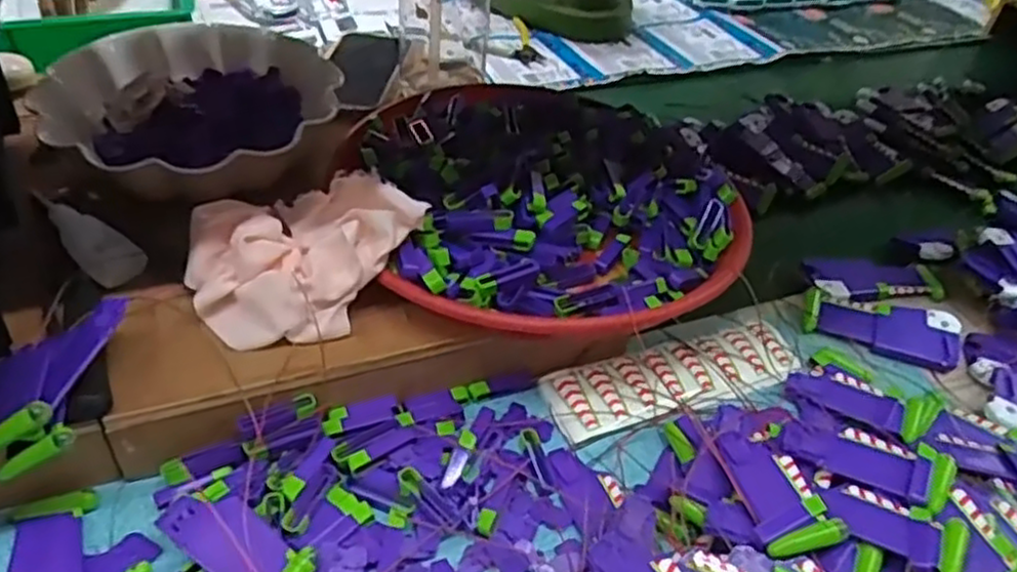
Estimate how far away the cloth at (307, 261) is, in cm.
46.6
